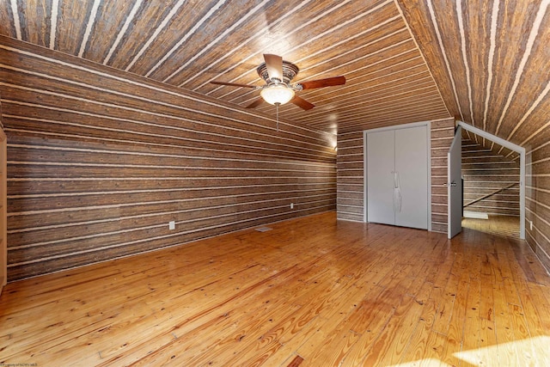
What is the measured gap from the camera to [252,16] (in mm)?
1652

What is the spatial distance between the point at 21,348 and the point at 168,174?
2.57m

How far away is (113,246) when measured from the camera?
3256mm

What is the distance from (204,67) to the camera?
7.71ft

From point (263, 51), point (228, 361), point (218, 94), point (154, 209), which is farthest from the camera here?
point (154, 209)

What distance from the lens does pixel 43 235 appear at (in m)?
2.76

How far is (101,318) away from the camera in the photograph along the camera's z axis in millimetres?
1890

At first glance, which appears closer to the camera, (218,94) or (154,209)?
(218,94)

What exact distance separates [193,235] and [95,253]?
53.9 inches

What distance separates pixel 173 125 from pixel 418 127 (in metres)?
4.37

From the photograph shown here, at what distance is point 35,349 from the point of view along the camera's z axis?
5.06 feet

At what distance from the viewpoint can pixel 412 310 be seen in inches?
76.4

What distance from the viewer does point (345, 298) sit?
215cm

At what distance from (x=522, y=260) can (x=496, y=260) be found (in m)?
0.31

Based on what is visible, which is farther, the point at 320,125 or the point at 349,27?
the point at 320,125

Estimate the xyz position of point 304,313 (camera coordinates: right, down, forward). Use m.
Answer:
(0.23, 1.03, 1.94)

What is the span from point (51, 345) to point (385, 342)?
215cm

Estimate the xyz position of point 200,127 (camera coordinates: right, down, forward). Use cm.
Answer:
(-108, -81, 355)

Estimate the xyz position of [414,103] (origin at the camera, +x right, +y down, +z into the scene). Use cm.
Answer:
(199, -114, 349)

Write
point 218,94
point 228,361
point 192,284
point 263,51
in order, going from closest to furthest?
1. point 228,361
2. point 263,51
3. point 192,284
4. point 218,94

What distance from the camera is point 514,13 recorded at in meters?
1.21

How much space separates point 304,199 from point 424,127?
3.19 meters
